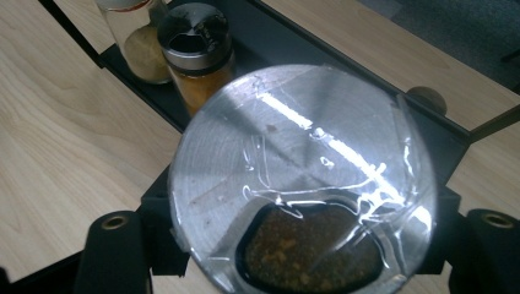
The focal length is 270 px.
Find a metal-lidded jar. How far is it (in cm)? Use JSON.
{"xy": [194, 36], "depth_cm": 21.7}
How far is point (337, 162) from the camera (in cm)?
7.4
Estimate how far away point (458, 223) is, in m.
0.073
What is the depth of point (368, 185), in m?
0.071
